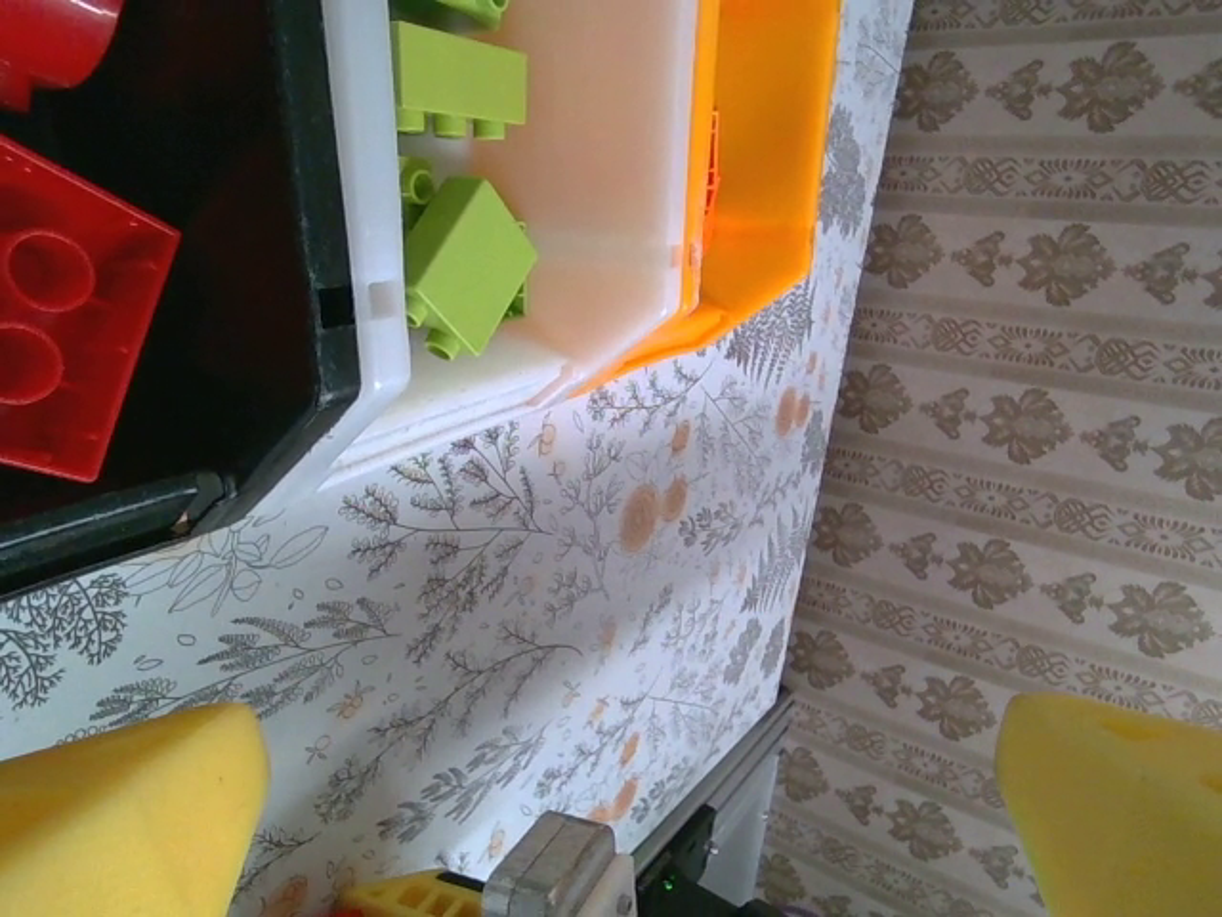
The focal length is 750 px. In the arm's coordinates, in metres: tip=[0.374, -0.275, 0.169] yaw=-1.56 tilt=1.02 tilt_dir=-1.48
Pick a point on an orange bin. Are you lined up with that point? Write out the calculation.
Orange bin: at (764, 172)
Going straight down, the gripper lands at: (161, 532)
Gap right in the picture ≈ 0.254 m
Gap up in the picture ≈ 0.061 m
Picture right, in the arm's axes = (cos(yaw), sin(yaw)) = (cos(-1.56), sin(-1.56)) = (0.011, -1.000)
Picture up, in the arm's axes = (-sin(yaw), cos(yaw)) = (1.000, 0.011)
Move = gap right × picture right + gap up × picture up = 0.254 × (0.011, -1.000) + 0.061 × (1.000, 0.011) = (0.064, -0.253) m
Target = tip + move = (0.374, -0.275) + (0.064, -0.253) = (0.438, -0.528) m
Length of the move = √(0.064² + (-0.253)²) = 0.261 m
Lined up (within 0.02 m)? 0.261 ≥ 0.02, so no
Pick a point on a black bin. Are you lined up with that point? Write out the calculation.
Black bin: at (306, 232)
Going straight down, the gripper lands at: (161, 532)
Gap right in the picture ≈ 0.017 m
Gap up in the picture ≈ 0.058 m
Picture right, in the arm's axes = (cos(yaw), sin(yaw)) = (cos(-1.56), sin(-1.56)) = (0.011, -1.000)
Picture up, in the arm's axes = (-sin(yaw), cos(yaw)) = (1.000, 0.011)
Move = gap right × picture right + gap up × picture up = 0.017 × (0.011, -1.000) + 0.058 × (1.000, 0.011) = (0.058, -0.016) m
Target = tip + move = (0.374, -0.275) + (0.058, -0.016) = (0.432, -0.291) m
Length of the move = √(0.058² + (-0.016)²) = 0.060 m
Lined up (within 0.02 m)? 0.060 ≥ 0.02, so no
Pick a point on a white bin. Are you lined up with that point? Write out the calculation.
White bin: at (592, 211)
Going straight down, the gripper lands at: (161, 532)
Gap right in the picture ≈ 0.136 m
Gap up in the picture ≈ 0.054 m
Picture right, in the arm's axes = (cos(yaw), sin(yaw)) = (cos(-1.56), sin(-1.56)) = (0.011, -1.000)
Picture up, in the arm's axes = (-sin(yaw), cos(yaw)) = (1.000, 0.011)
Move = gap right × picture right + gap up × picture up = 0.136 × (0.011, -1.000) + 0.054 × (1.000, 0.011) = (0.055, -0.135) m
Target = tip + move = (0.374, -0.275) + (0.055, -0.135) = (0.429, -0.410) m
Length of the move = √(0.055² + (-0.135)²) = 0.146 m
Lined up (within 0.02 m)? 0.146 ≥ 0.02, so no
